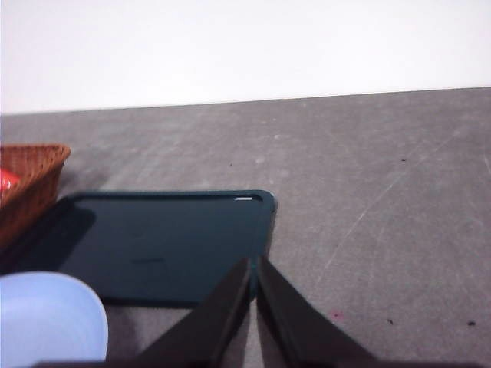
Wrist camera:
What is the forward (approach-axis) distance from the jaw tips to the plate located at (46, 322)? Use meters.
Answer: 0.116
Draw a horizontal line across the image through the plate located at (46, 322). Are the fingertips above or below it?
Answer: above
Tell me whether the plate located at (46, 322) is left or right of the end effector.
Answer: left
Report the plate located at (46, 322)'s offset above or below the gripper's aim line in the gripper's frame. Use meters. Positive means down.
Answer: +0.134
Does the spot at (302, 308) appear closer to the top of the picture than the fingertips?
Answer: no
